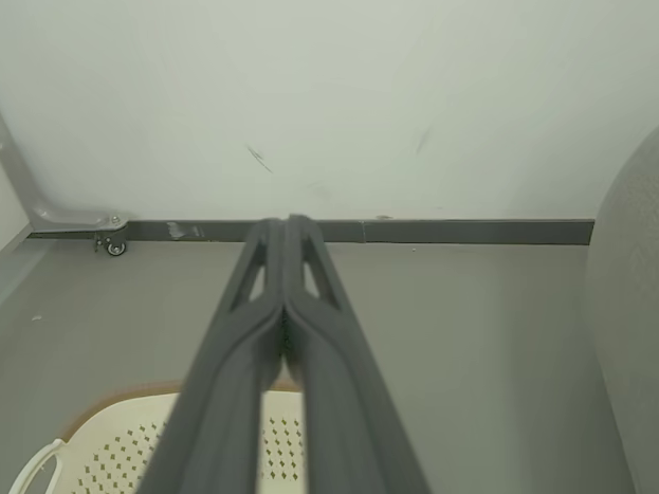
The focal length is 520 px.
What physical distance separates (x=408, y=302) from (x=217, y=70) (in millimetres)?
482

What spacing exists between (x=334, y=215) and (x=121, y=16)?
48.9 centimetres

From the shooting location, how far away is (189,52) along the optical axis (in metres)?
0.816

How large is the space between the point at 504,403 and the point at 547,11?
0.503m

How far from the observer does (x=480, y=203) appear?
90.2 centimetres

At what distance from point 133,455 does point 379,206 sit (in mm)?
572

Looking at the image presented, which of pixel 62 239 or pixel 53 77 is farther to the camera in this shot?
pixel 62 239

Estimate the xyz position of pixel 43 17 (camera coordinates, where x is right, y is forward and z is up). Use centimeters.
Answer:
(-47.6, 81.6, 38.6)

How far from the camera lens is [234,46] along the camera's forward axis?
79.8 centimetres

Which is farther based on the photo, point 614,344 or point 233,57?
point 233,57

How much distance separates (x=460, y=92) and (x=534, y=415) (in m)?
0.451

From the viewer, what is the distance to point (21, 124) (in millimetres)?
957

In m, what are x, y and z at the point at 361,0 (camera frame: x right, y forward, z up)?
(0.041, 0.730, 0.338)

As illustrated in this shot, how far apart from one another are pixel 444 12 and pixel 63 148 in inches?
28.82

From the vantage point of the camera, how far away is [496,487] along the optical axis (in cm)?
61.4

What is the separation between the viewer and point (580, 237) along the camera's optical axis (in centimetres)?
90.3

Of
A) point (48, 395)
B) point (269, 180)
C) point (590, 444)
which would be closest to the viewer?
point (590, 444)

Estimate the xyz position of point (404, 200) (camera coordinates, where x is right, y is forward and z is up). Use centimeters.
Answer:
(12.5, 92.1, 8.1)

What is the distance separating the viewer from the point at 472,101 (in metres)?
0.793

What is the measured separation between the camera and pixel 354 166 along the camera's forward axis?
0.895 metres

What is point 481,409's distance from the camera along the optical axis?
2.270ft

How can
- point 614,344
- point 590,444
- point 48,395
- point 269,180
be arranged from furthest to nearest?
point 269,180 > point 48,395 > point 590,444 > point 614,344

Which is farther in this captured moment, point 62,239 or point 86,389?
point 62,239
